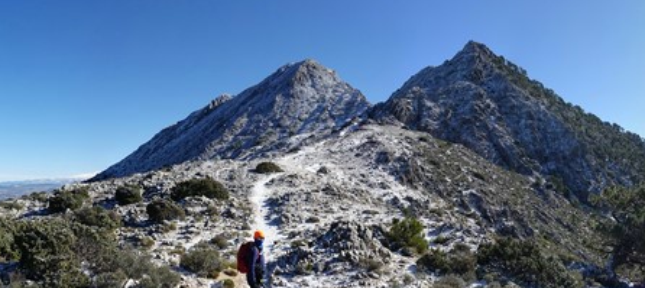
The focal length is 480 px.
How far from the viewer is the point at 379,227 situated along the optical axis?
25.5 meters

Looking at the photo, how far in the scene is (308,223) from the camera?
29708 millimetres

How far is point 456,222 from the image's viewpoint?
33719mm

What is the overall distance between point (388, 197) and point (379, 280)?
2319 cm

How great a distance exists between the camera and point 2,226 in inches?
758

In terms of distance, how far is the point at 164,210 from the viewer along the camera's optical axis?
27.3 metres

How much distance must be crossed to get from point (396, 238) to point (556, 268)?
7.85 meters

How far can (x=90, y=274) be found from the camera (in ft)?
52.6

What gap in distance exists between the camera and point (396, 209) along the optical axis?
38455mm

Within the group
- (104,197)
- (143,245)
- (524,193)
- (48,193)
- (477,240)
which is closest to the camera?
(143,245)

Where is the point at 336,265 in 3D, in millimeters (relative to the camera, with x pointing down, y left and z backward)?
(5081, -698, -20042)

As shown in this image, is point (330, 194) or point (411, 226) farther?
point (330, 194)

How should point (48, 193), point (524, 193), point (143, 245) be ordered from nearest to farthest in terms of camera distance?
1. point (143, 245)
2. point (48, 193)
3. point (524, 193)

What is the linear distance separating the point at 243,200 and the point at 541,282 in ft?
69.9

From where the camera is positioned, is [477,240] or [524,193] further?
[524,193]

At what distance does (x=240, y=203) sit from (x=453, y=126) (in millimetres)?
51818

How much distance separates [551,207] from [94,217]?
51916 mm

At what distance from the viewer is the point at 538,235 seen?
1828 inches

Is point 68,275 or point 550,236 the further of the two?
point 550,236

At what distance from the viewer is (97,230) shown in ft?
59.9

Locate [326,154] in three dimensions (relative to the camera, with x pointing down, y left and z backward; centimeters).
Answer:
(129, -84, -5660)

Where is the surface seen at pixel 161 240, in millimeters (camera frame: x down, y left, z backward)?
(4477, 7034, -23573)

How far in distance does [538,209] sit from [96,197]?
4477 centimetres
